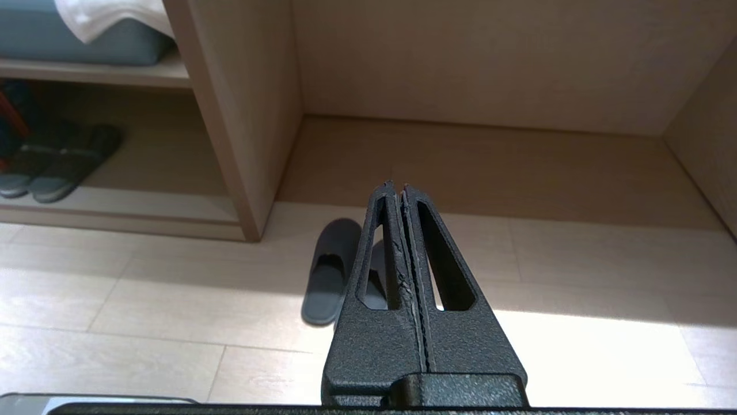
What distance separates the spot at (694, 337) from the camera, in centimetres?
74.8 centimetres.
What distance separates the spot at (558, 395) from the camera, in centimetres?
67.6 centimetres.
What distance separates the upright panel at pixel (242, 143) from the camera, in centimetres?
72.7 centimetres.
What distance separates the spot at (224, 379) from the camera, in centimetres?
68.7 centimetres.
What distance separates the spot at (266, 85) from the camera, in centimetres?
84.2 centimetres.
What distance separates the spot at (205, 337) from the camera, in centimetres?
73.9 centimetres.
